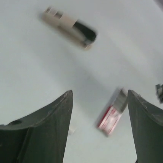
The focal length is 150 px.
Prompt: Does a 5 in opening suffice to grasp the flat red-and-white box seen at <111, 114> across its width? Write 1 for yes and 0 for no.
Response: 1

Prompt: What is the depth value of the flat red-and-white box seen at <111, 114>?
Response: about 15.6 in

